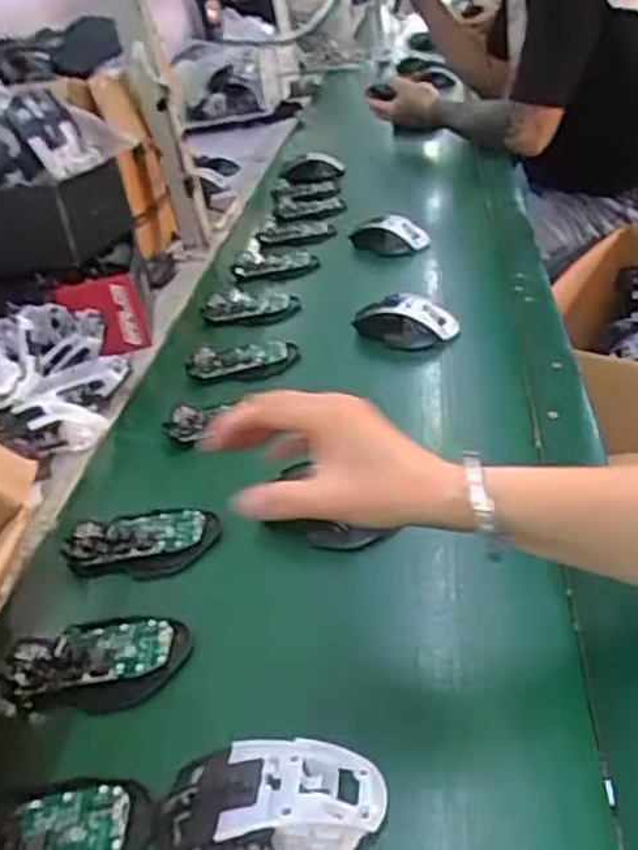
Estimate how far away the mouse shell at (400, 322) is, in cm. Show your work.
Endpoints: (358, 311), (458, 335)
Real span ≈ 11.3 cm
Apparent span = √((458 − 358)² + (335 − 311)²) = 103 px
Focal length ≈ 790 px
Distance = focal length × real span ÷ apparent span = 790 × 11.3 ÷ 103 = 86.7 cm
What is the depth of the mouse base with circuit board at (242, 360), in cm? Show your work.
Endpoints: (185, 366), (299, 356)
Real span ≈ 12.4 cm
Apparent span = √((299 − 185)² + (366 − 356)²) = 114 px
Distance = focal length × real span ÷ apparent span = 790 × 12.4 ÷ 114 = 85.9 cm
